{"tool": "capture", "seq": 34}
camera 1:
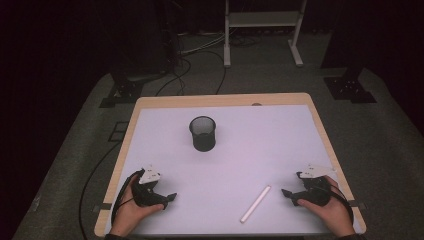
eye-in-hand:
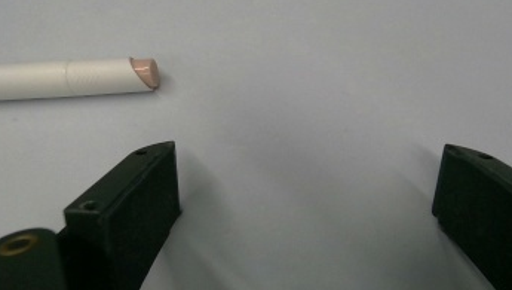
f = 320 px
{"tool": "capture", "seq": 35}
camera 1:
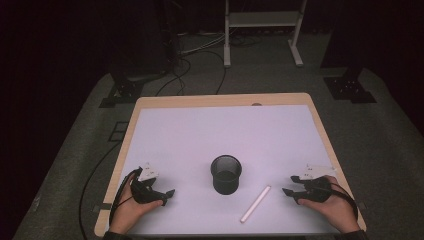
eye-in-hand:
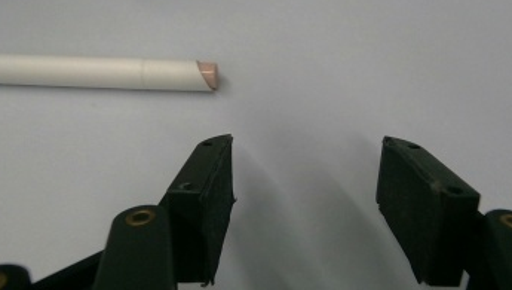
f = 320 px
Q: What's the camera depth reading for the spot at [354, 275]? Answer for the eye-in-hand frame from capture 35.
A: Relative to the camera, the spot at [354, 275] sits at a depth of 11 centimetres.
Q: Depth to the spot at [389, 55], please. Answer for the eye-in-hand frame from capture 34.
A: Judging by eye, the spot at [389, 55] is 13 centimetres from the camera.
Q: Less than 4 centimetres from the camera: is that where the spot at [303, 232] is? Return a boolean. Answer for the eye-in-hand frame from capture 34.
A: False
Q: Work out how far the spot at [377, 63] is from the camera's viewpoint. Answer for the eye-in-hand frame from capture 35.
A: The depth at the spot at [377, 63] is 14 centimetres.
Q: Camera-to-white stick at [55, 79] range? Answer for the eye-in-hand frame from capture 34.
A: In camera coordinates, the white stick at [55, 79] has a depth of 11 centimetres.
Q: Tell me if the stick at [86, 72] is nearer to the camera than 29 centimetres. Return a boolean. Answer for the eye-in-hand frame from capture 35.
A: True
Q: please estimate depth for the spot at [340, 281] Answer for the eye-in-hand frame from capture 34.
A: Relative to the camera, the spot at [340, 281] sits at a depth of 9 centimetres.
